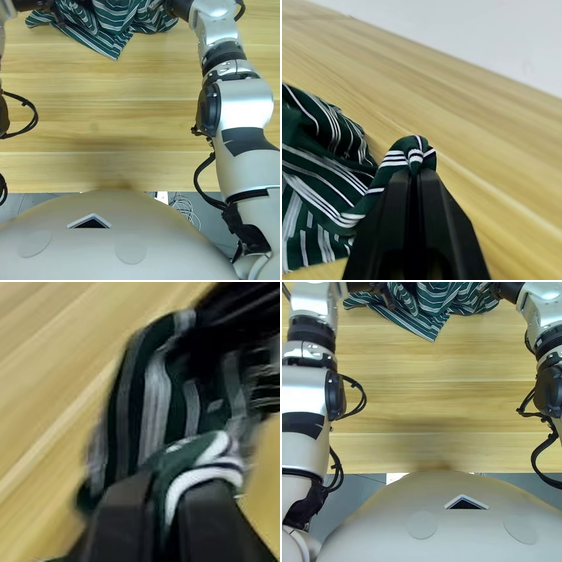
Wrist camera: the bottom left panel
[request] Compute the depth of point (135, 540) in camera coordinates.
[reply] About 6.6 cm
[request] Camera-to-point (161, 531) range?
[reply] About 7.2 cm
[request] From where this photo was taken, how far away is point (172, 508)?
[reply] About 7.4 cm
